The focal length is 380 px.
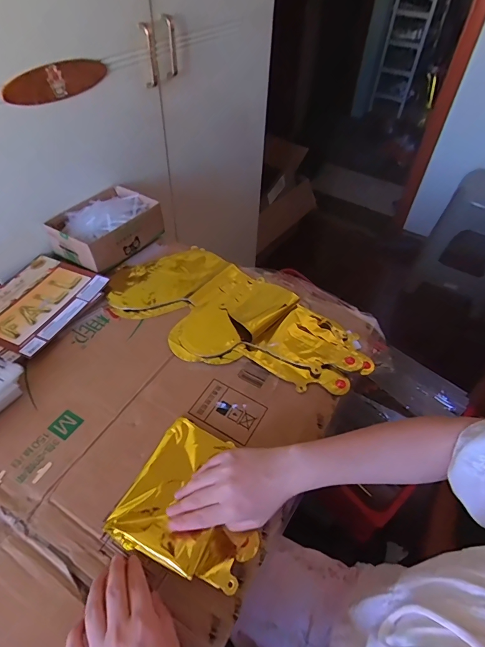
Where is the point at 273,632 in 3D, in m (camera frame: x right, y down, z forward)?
(0.039, 0.393, 0.477)

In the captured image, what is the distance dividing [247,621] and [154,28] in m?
0.995

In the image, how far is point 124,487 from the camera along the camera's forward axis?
0.445m

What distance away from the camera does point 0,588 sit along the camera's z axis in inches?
14.71

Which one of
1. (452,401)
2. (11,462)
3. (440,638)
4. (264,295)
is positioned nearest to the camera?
(440,638)

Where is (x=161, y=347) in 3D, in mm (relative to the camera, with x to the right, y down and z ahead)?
(-126, 37, 586)

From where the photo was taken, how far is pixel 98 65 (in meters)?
0.649

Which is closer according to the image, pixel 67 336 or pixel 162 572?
pixel 162 572

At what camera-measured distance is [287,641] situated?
0.475 meters

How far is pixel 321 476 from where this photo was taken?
410 millimetres

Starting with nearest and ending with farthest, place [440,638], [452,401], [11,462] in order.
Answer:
[440,638] < [11,462] < [452,401]

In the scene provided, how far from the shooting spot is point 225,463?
0.414 meters

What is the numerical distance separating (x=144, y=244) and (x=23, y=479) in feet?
1.547

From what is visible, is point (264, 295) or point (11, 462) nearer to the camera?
point (11, 462)

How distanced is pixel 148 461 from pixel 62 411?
5.62 inches

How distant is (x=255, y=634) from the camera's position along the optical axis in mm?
487

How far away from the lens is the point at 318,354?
592 mm

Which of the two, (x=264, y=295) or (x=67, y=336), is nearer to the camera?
(x=67, y=336)

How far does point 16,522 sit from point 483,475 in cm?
48.4

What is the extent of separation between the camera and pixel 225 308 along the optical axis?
64.5 cm

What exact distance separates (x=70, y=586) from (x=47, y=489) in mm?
107

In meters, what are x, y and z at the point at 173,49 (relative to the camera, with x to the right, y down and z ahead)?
(-0.139, -0.552, 0.759)

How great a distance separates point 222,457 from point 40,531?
0.693 feet
